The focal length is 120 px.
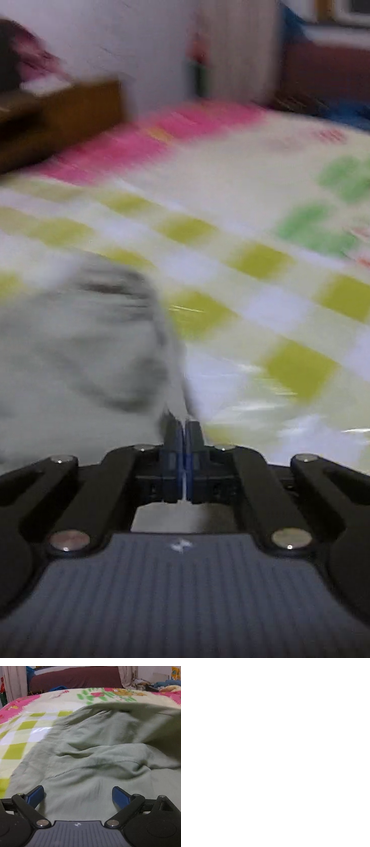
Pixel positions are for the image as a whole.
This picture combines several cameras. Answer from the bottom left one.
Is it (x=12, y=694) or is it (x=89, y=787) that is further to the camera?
(x=12, y=694)

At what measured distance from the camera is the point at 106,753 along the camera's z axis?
189 mm

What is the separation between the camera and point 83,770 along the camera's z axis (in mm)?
180

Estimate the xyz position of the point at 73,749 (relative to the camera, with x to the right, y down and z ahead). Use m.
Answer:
(-0.031, -0.012, 0.217)

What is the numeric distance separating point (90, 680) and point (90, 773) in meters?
1.957

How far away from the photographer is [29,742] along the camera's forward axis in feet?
0.877

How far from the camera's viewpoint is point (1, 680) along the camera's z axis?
4.689ft

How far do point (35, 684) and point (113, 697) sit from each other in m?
1.702

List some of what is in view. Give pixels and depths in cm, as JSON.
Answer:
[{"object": "maroon sofa", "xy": [76, 680], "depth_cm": 165.9}]

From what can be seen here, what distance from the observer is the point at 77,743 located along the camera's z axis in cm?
21.8

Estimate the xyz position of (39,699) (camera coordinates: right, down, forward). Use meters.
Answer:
(-0.370, -0.435, 0.768)

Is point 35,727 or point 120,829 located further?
point 35,727

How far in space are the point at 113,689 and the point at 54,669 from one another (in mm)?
1433

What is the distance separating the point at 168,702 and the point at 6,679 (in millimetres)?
2307

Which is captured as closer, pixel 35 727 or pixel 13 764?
pixel 13 764

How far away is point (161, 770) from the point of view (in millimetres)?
189

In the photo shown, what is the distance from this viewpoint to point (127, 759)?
0.175 m

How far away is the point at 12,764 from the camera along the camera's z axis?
8.58 inches
